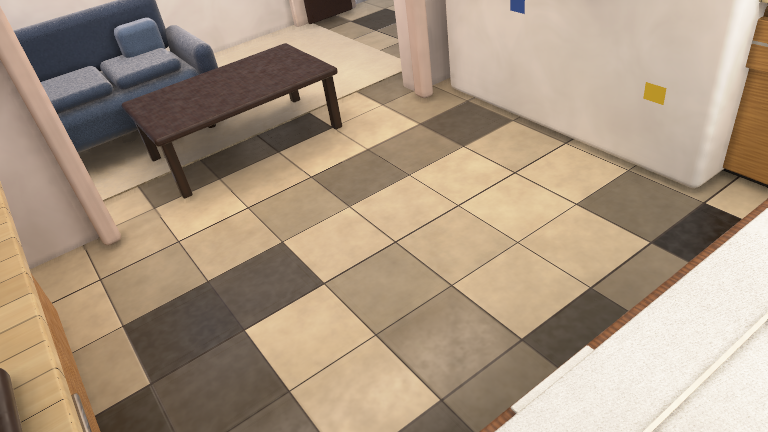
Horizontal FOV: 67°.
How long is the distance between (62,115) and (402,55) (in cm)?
224.1

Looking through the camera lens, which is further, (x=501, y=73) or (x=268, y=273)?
(x=501, y=73)

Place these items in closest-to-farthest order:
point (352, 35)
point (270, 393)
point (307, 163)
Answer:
point (270, 393)
point (307, 163)
point (352, 35)

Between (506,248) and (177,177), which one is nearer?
(506,248)

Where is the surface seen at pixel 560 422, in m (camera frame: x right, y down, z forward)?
(0.346, 0.405, 1.129)

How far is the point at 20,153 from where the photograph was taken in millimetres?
2811

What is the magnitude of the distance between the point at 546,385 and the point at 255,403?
4.467 feet

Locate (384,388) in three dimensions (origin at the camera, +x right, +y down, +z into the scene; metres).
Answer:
(0.002, 0.657, 2.194)

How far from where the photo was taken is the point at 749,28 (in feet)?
7.99

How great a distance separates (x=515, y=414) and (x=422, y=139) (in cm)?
261.0

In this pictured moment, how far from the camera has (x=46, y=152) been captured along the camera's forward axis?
2.88m

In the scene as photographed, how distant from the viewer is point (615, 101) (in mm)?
3008

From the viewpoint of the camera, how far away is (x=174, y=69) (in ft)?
12.53

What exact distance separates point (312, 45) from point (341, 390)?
368.9 centimetres

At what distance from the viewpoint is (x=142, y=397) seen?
2.31 meters

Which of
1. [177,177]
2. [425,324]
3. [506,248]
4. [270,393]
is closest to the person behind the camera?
[270,393]

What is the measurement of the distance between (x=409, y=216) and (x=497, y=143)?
2.753 feet

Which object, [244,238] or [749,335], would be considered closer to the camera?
[749,335]

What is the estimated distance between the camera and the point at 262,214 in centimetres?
320.5

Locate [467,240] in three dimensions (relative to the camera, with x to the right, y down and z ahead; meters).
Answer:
(0.407, 0.119, 2.808)

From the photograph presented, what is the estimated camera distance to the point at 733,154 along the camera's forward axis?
112.10 inches

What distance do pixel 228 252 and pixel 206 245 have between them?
0.16 meters

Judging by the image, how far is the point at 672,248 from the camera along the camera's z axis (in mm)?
2585
